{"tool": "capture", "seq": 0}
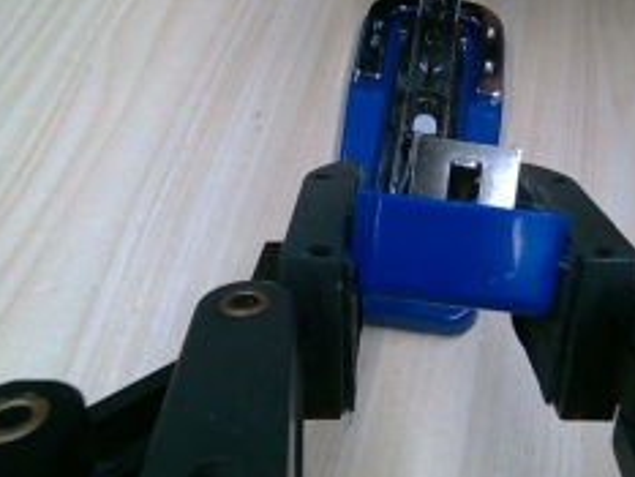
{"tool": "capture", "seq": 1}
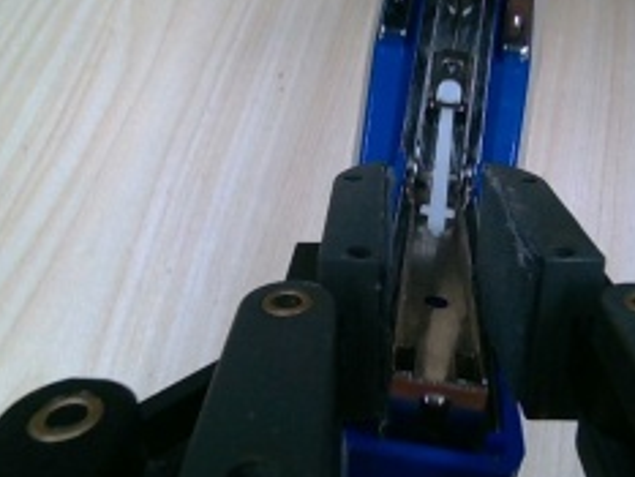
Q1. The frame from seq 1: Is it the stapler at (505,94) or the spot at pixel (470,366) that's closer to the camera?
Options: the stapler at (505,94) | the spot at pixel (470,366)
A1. the spot at pixel (470,366)

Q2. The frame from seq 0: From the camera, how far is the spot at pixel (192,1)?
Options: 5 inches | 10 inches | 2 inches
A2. 10 inches

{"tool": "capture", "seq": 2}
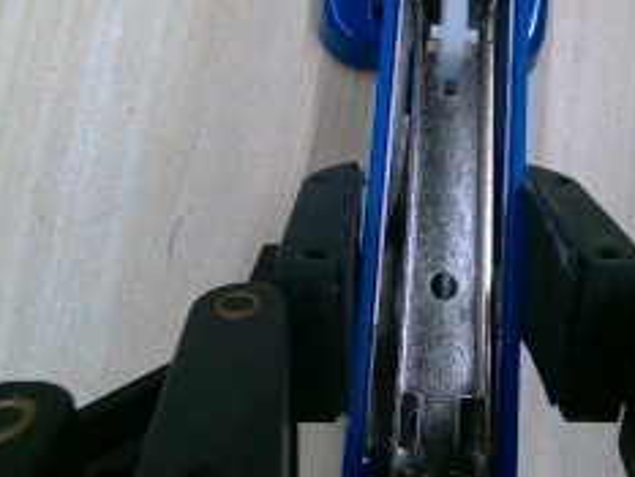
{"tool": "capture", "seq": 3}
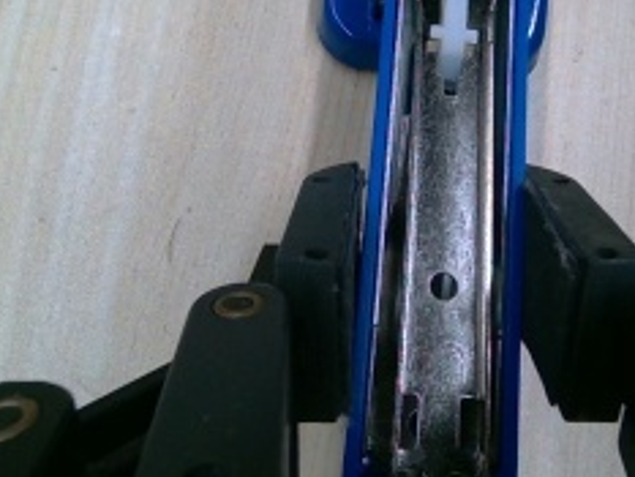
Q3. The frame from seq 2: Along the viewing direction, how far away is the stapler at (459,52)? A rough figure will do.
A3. 3 inches.

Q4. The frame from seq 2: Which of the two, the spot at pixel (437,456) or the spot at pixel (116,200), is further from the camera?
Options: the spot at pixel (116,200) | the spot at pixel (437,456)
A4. the spot at pixel (116,200)

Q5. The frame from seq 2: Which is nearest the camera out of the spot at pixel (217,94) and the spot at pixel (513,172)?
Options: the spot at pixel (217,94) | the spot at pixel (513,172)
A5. the spot at pixel (513,172)

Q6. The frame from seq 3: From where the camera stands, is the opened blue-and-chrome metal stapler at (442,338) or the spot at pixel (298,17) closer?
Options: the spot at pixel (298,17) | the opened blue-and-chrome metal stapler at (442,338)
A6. the opened blue-and-chrome metal stapler at (442,338)

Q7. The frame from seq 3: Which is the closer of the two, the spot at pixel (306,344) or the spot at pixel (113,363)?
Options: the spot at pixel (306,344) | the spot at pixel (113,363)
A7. the spot at pixel (306,344)

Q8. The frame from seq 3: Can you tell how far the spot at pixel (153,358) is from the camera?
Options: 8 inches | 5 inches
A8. 5 inches

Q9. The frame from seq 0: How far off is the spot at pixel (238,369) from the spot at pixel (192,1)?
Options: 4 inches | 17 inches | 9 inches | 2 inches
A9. 9 inches

